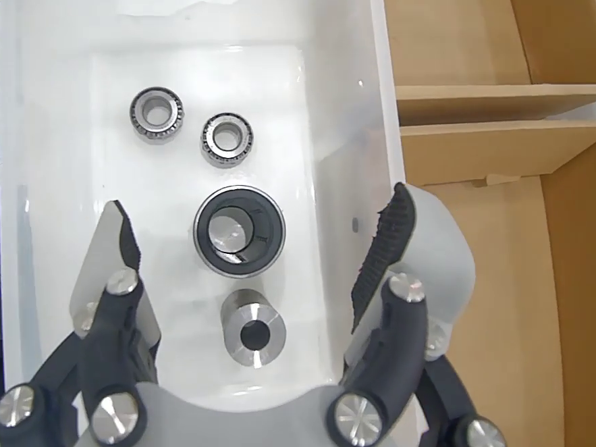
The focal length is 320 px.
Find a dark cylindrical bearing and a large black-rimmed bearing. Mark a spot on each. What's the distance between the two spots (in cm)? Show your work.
Dark cylindrical bearing: at (155, 110), depth ≈ 24.2 cm
Large black-rimmed bearing: at (239, 229), depth ≈ 24.4 cm
Gap across the image ≈ 10.9 cm
Depth gap = 24.4 - 24.2 = 0.2 cm
Straight-line distance = √(gap across the image² + depth gap²) = √(10.9² + 0.2²) = 10.9 cm
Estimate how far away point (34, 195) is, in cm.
15.8
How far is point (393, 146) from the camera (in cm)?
16.3
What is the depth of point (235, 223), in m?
0.244
